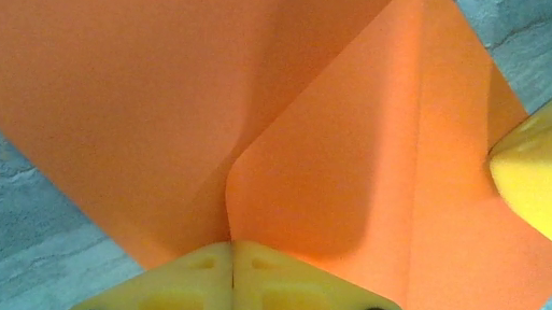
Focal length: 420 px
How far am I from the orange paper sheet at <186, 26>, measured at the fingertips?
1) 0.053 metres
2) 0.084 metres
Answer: 1
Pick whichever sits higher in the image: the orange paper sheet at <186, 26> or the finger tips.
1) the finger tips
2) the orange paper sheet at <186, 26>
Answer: 2
